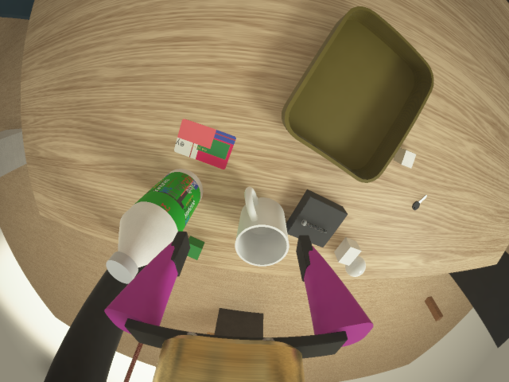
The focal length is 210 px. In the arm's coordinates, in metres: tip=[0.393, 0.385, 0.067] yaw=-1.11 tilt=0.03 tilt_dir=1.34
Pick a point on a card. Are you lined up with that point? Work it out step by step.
Card: at (204, 143)
Where the gripper would land: (252, 174)
Offset right in the picture ≈ -0.072 m
Offset up in the picture ≈ 0.047 m
Picture right, in the arm's axes = (cos(yaw), sin(yaw)) = (cos(-1.11), sin(-1.11)) = (0.445, -0.896)
Picture up, in the arm's axes = (-sin(yaw), cos(yaw)) = (0.896, 0.445)
Move = offset right × picture right + offset up × picture up = -0.072 × (0.445, -0.896) + 0.047 × (0.896, 0.445) = (0.010, 0.085) m
Target = tip + move = (0.393, 0.385) + (0.010, 0.085) = (0.403, 0.470) m
Length of the move = √(0.010² + 0.085²) = 0.086 m
Lined up (within 0.02 m)? 0.086 ≥ 0.02, so no
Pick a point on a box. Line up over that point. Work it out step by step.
Box: at (317, 216)
Where the gripper would land: (252, 174)
Offset right in the picture ≈ 0.102 m
Offset up in the picture ≈ -0.056 m
Picture right, in the arm's axes = (cos(yaw), sin(yaw)) = (cos(-1.11), sin(-1.11)) = (0.445, -0.896)
Picture up, in the arm's axes = (-sin(yaw), cos(yaw)) = (0.896, 0.445)
Move = offset right × picture right + offset up × picture up = 0.102 × (0.445, -0.896) + (-0.056) × (0.896, 0.445) = (-0.005, -0.116) m
Target = tip + move = (0.393, 0.385) + (-0.005, -0.116) = (0.388, 0.269) m
Length of the move = √((-0.005)² + (-0.116)²) = 0.116 m
Lined up before the move (within 0.02 m)? 0.116 ≥ 0.02, so no
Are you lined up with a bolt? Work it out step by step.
Bolt: at (313, 226)
Where the gripper would land: (252, 174)
Offset right in the picture ≈ 0.096 m
Offset up in the picture ≈ -0.069 m
Picture right, in the arm's axes = (cos(yaw), sin(yaw)) = (cos(-1.11), sin(-1.11)) = (0.445, -0.896)
Picture up, in the arm's axes = (-sin(yaw), cos(yaw)) = (0.896, 0.445)
Move = offset right × picture right + offset up × picture up = 0.096 × (0.445, -0.896) + (-0.069) × (0.896, 0.445) = (-0.019, -0.117) m
Target = tip + move = (0.393, 0.385) + (-0.019, -0.117) = (0.374, 0.268) m
Length of the move = √((-0.019)² + (-0.117)²) = 0.119 m
Lined up (within 0.02 m)? 0.119 ≥ 0.02, so no
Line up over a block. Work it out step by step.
Block: at (195, 247)
Where the gripper would land: (252, 174)
Offset right in the picture ≈ -0.101 m
Offset up in the picture ≈ -0.133 m
Picture right, in the arm's axes = (cos(yaw), sin(yaw)) = (cos(-1.11), sin(-1.11)) = (0.445, -0.896)
Picture up, in the arm's axes = (-sin(yaw), cos(yaw)) = (0.896, 0.445)
Move = offset right × picture right + offset up × picture up = -0.101 × (0.445, -0.896) + (-0.133) × (0.896, 0.445) = (-0.164, 0.031) m
Target = tip + move = (0.393, 0.385) + (-0.164, 0.031) = (0.229, 0.416) m
Length of the move = √((-0.164)² + 0.031²) = 0.167 m
Lined up before the move (within 0.02 m)? 0.167 ≥ 0.02, so no
